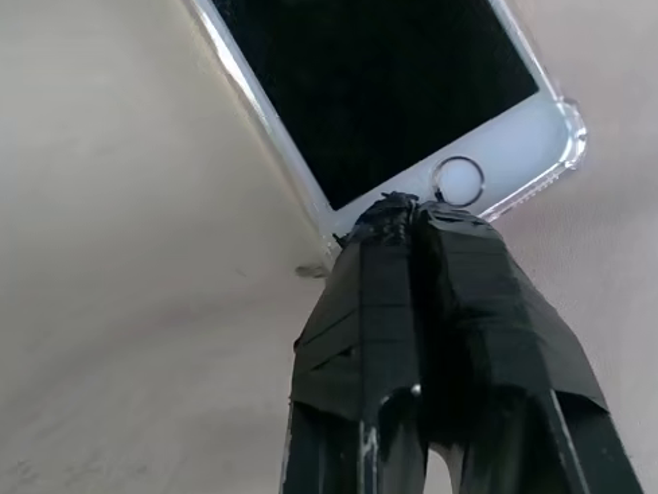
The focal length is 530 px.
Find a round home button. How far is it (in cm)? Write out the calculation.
Pixel: (458, 178)
Edge pixels: (432, 181), (483, 181)
Apparent size = 483 - 432 = 51 px
Real size ≈ 1.1 cm
Distance from the camera = focal length · real size / apparent size = 530 · 1.1 / 51 = 11.4 cm
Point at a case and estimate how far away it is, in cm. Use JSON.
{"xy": [575, 135], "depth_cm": 11.1}
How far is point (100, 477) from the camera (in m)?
0.097
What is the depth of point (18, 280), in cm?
10.0
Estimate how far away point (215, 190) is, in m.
0.105
